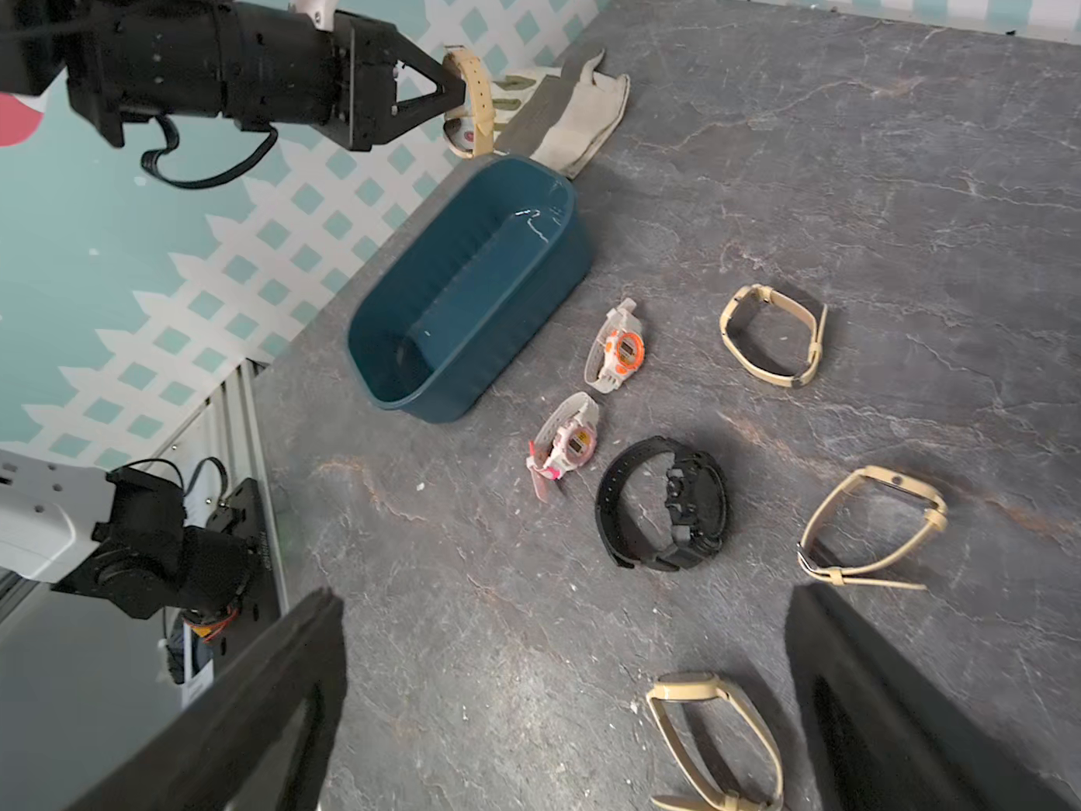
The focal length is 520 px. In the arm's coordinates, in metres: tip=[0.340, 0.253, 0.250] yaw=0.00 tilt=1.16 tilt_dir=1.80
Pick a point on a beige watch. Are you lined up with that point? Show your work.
Beige watch: at (923, 491)
Spot straight below the gripper: (781, 709)
Offset right in the image ≈ 0.089 m
Offset up in the image ≈ 0.077 m
Image right, in the arm's axes = (cos(yaw), sin(yaw)) = (cos(0.00), sin(0.00)) = (1.000, 0.000)
Image up, in the arm's axes = (-sin(yaw), cos(yaw)) = (0.000, 1.000)
Move = offset right × image right + offset up × image up = 0.089 × (1.000, 0.000) + 0.077 × (0.000, 1.000) = (0.089, 0.077) m
Goal = tip + move = (0.340, 0.253) + (0.089, 0.077) = (0.429, 0.330) m
Length of the move = √(0.089² + 0.077²) = 0.118 m
Lined up (within 0.02 m)? 0.118 ≥ 0.02, so no
